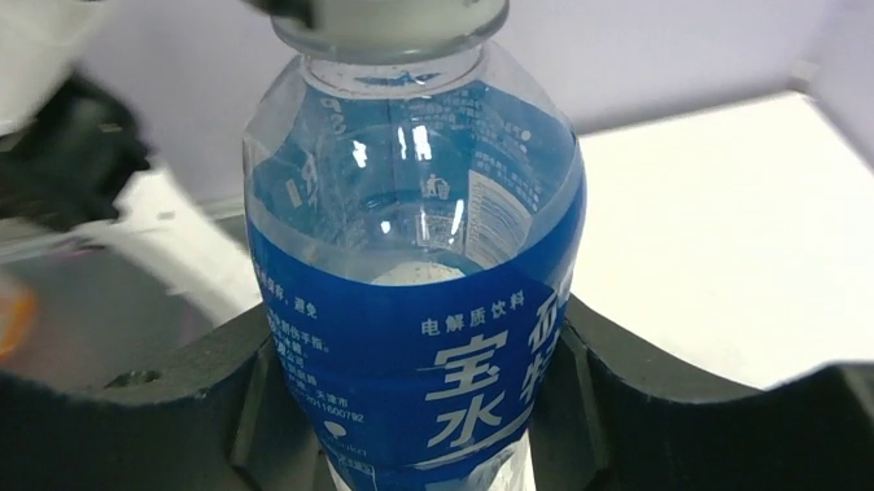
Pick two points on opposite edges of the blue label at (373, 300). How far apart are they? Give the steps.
Real size ≈ 4.6 cm
Endpoints: (267, 305), (568, 293)
Apparent size = √((568 − 267)² + (305 − 293)²) = 301 px
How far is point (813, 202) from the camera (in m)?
0.73
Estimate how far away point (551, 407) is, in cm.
9.8
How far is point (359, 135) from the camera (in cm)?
7.7
